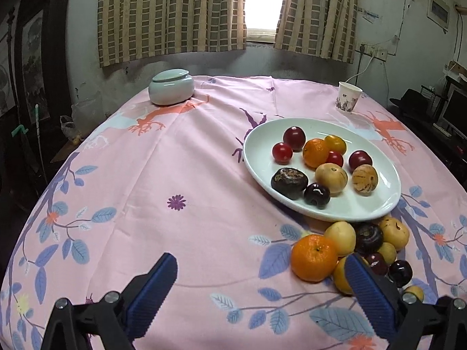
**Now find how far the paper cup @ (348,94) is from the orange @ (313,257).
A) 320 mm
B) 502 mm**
B

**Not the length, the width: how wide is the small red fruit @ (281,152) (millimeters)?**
31 mm

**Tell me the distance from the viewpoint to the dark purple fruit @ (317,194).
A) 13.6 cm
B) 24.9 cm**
B

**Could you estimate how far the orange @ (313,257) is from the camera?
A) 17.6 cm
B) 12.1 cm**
A

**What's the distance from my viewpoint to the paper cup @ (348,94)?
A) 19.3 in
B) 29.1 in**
A

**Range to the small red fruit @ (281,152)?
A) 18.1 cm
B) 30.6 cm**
B

